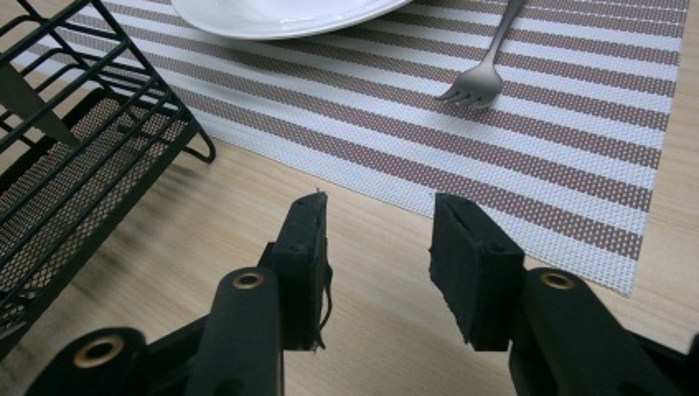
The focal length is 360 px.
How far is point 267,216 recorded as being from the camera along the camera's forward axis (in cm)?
17.3

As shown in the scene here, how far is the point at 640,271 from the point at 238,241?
164mm

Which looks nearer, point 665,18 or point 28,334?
point 28,334

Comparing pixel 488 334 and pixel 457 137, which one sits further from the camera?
pixel 457 137

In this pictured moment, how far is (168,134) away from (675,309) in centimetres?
21.9

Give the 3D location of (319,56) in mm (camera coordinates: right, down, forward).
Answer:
(-19, -91, 231)

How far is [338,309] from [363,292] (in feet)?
0.039

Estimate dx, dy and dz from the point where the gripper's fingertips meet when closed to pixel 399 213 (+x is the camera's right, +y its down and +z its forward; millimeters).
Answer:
(14, 1, 49)

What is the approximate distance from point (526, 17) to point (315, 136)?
149mm

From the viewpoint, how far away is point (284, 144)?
0.196m

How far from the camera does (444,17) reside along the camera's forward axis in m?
0.230

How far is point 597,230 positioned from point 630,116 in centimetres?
6.6

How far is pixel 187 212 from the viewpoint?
0.601ft

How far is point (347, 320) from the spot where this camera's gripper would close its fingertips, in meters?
0.051

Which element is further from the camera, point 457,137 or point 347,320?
point 457,137

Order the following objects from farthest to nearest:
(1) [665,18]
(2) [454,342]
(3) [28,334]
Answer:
(1) [665,18] → (3) [28,334] → (2) [454,342]

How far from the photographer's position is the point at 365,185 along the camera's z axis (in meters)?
0.172

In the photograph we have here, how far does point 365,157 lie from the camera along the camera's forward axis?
0.181 metres

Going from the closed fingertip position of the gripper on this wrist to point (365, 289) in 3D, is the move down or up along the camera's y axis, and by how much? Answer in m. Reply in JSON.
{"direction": "down", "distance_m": 0.031}

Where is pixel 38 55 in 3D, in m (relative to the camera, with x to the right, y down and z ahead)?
(-0.262, -0.120, 0.300)

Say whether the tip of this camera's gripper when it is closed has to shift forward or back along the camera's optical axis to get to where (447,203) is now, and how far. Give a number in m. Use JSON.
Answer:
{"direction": "back", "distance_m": 0.024}

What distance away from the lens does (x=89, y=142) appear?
0.132m

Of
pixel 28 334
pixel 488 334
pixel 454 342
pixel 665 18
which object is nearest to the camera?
pixel 488 334

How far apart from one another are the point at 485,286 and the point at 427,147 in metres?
0.120

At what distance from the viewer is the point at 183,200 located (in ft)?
0.615

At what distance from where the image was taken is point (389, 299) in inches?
5.59

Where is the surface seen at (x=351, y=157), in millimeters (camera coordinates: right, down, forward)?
(2, -20, 182)
